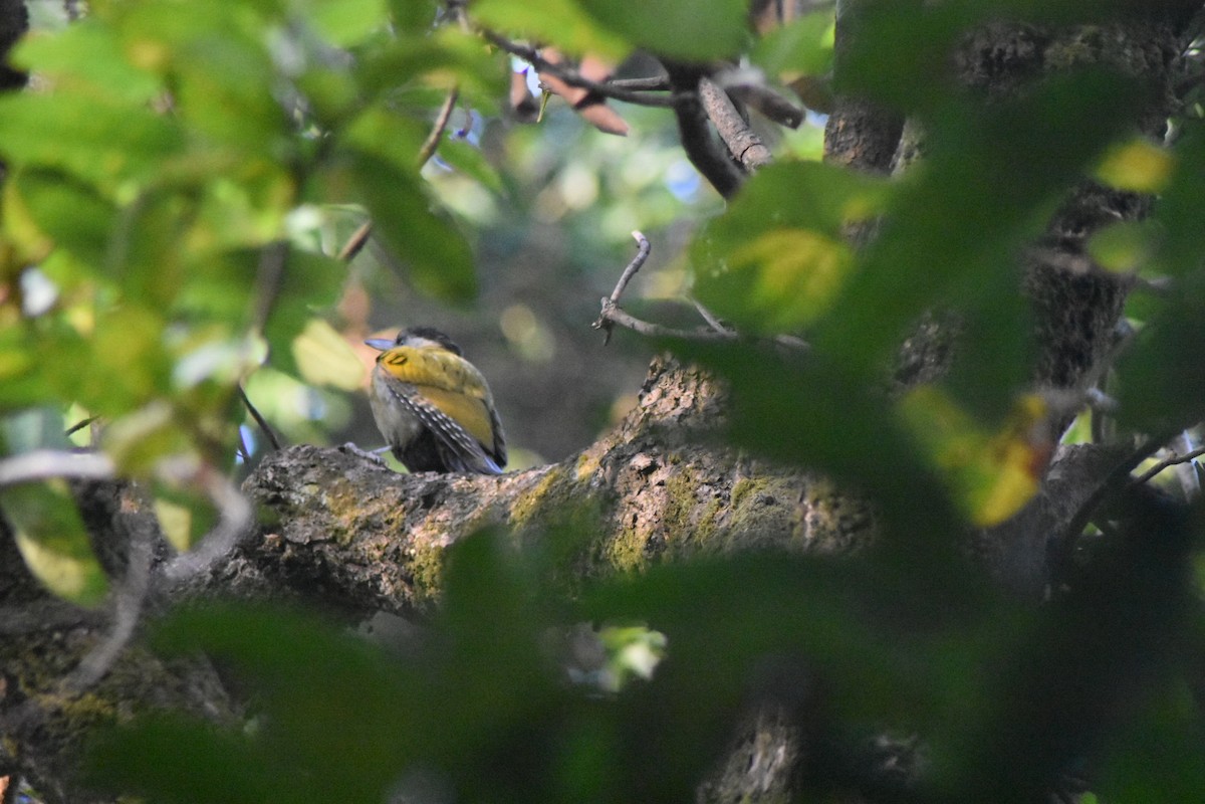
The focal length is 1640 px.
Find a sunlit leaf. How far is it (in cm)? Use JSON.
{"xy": [782, 245], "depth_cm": 67.5}
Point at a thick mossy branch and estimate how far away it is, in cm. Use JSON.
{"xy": [590, 489], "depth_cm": 139.8}
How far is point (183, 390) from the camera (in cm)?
80.0
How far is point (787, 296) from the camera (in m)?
0.67
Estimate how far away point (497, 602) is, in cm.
60.6
